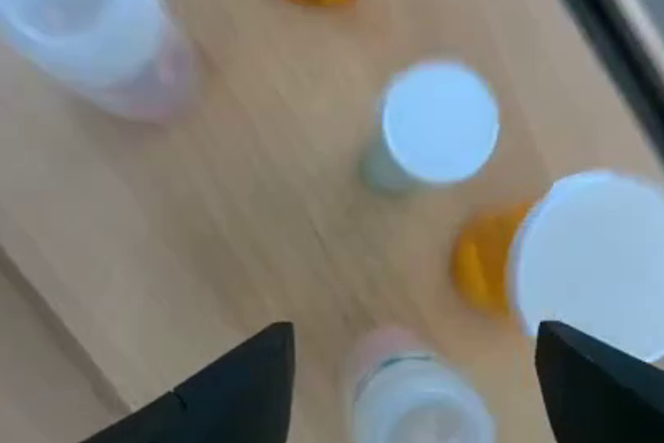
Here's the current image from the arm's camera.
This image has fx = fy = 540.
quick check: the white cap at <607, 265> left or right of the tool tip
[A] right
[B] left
A
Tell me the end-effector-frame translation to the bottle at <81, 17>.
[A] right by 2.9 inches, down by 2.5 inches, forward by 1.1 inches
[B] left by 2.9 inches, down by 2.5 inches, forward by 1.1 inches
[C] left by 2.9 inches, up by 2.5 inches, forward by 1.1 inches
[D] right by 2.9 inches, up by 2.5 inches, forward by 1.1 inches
C
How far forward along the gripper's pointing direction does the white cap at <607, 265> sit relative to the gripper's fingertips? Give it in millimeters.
12 millimeters
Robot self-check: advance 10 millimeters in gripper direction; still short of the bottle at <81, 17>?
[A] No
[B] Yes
B
